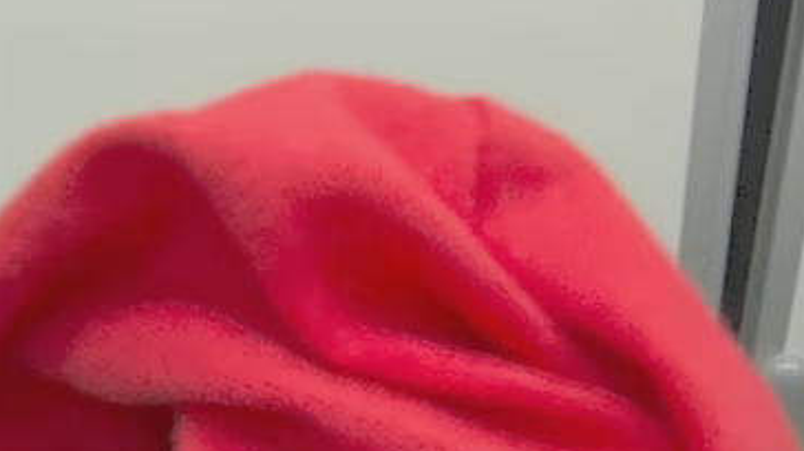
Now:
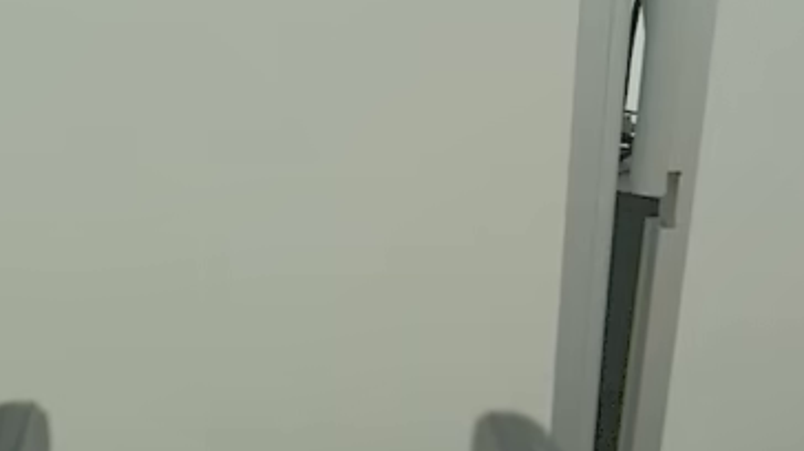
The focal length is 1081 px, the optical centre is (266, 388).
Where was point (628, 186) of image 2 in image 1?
out of view
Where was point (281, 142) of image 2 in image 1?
out of view
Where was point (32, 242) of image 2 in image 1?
[117, 29]
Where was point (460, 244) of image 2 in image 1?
[585, 13]
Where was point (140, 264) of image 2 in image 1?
[233, 49]
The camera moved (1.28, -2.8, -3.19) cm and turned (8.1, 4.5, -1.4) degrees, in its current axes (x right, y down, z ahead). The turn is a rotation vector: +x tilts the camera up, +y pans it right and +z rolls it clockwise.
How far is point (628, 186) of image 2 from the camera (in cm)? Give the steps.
In image 1: out of view, so can't triangulate
Depth: about 64.6 cm
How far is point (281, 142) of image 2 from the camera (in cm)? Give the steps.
In image 1: out of view, so can't triangulate
Depth: about 62.5 cm
